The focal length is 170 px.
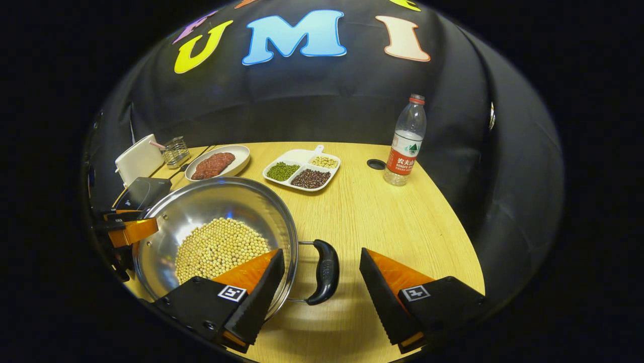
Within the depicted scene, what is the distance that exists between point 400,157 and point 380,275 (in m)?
0.283

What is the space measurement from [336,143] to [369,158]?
0.153m

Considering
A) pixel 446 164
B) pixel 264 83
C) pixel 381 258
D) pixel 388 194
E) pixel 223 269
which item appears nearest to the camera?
pixel 381 258

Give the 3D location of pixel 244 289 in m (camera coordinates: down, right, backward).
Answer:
(0.068, -0.046, -0.067)

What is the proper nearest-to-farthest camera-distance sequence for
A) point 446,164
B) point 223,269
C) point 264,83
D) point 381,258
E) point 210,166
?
point 381,258 < point 223,269 < point 210,166 < point 264,83 < point 446,164

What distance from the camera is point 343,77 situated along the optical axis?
41.6 centimetres

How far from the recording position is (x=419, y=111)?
249 millimetres

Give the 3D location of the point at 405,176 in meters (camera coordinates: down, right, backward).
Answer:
(-0.022, 0.188, -0.333)

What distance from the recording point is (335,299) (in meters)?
0.152

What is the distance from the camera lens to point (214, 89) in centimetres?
41.8

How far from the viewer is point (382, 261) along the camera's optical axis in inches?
4.41

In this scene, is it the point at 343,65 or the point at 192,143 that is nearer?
the point at 343,65

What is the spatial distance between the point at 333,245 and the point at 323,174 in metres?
0.188

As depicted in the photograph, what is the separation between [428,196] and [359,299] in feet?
0.940

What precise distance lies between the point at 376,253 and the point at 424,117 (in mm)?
300

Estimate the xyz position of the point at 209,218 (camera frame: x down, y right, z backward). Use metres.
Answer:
(0.067, -0.207, -0.235)

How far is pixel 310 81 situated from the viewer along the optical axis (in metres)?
0.430

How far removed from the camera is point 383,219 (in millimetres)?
266

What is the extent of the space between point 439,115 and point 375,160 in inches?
14.05

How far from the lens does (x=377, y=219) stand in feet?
0.882

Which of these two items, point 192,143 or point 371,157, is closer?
point 371,157

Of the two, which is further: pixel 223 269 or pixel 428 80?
pixel 428 80

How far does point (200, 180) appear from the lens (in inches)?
9.12
